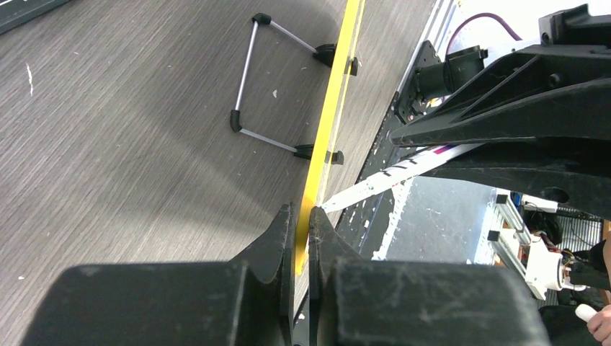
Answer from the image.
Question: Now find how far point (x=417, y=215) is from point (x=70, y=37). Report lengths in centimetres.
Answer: ~57.8 centimetres.

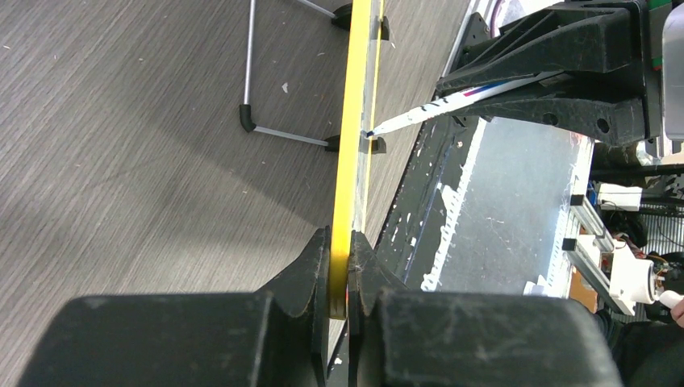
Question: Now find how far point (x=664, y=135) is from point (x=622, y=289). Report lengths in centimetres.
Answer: ~94.3 centimetres.

